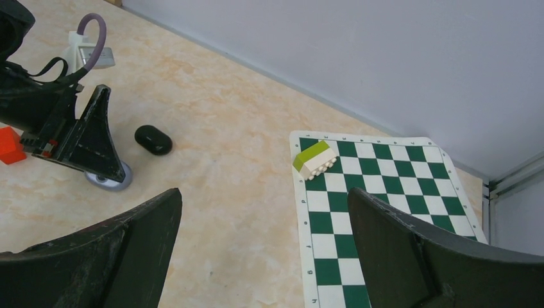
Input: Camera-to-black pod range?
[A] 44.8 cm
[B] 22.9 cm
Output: A
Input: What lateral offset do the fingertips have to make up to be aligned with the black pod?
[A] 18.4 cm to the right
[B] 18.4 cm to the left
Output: B
